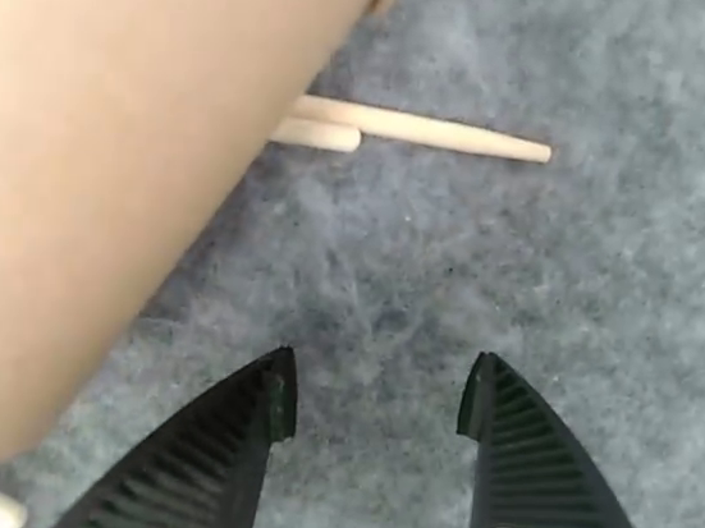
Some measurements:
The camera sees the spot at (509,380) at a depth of 11.8 cm.
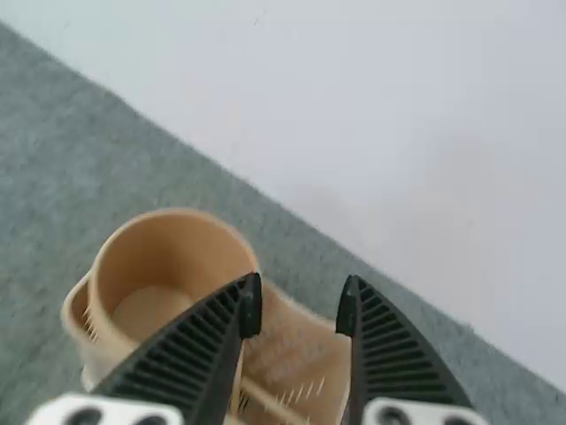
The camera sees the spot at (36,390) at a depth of 30.4 cm.
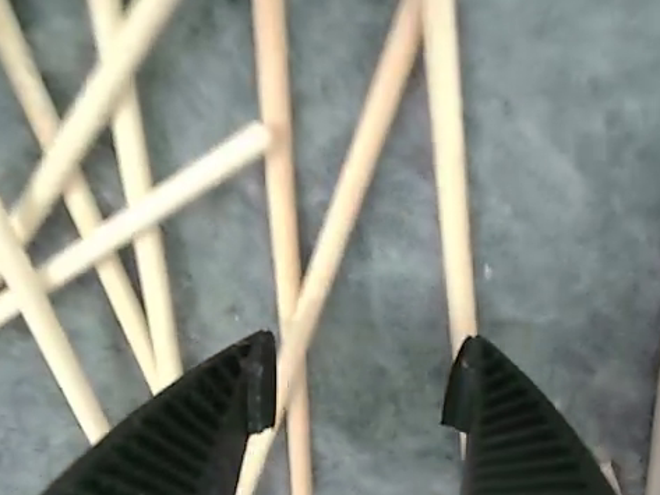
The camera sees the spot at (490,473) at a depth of 9.4 cm.
